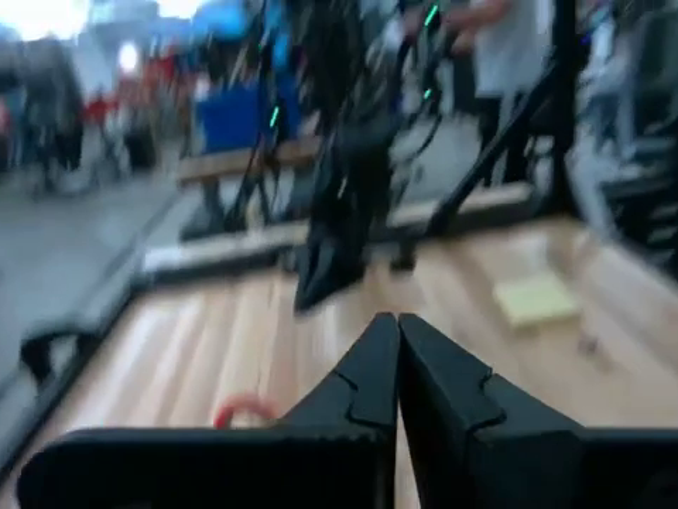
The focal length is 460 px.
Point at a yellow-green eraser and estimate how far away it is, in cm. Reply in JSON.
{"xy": [537, 301], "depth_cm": 54.0}
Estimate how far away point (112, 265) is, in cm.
325.3
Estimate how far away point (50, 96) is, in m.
4.543
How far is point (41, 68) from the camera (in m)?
4.430
